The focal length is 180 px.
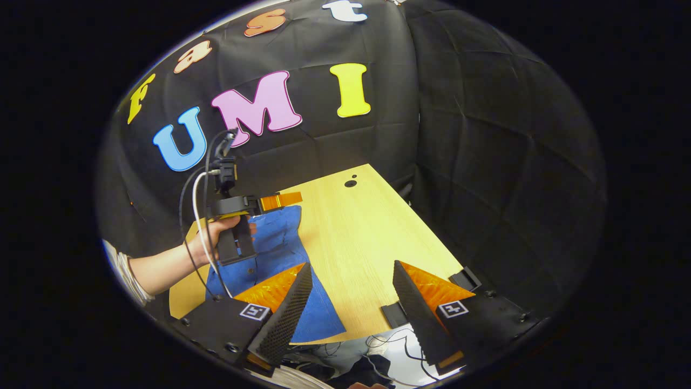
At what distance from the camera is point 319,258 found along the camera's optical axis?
437 mm

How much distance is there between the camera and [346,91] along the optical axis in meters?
0.595

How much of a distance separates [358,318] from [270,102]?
829 mm

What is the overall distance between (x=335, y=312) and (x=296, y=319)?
0.261 metres

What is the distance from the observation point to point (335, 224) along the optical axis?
547 millimetres

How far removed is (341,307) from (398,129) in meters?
0.852

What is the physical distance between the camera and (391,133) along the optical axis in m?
0.789

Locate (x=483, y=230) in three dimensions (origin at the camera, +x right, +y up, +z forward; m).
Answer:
(0.621, -0.163, 0.608)

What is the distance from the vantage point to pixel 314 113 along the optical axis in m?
0.633

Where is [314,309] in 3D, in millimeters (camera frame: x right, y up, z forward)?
(-72, -267, 294)

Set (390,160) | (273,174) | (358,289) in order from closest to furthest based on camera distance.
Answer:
(358,289)
(273,174)
(390,160)

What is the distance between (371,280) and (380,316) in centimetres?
10.2

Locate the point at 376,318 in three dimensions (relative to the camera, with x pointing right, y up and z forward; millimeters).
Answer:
(56, -270, 266)

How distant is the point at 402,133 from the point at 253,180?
0.794m

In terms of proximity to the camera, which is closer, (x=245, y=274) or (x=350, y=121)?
(x=245, y=274)

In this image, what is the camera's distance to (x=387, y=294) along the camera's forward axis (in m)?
0.311

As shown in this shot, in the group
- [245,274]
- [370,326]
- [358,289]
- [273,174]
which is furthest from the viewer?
[273,174]

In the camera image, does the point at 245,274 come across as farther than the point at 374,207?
No

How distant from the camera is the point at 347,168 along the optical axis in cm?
87.5

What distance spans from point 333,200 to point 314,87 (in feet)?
1.747

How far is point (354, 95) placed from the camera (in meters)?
0.618

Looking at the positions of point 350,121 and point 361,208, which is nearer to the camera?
point 361,208

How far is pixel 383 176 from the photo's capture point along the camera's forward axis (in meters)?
0.956
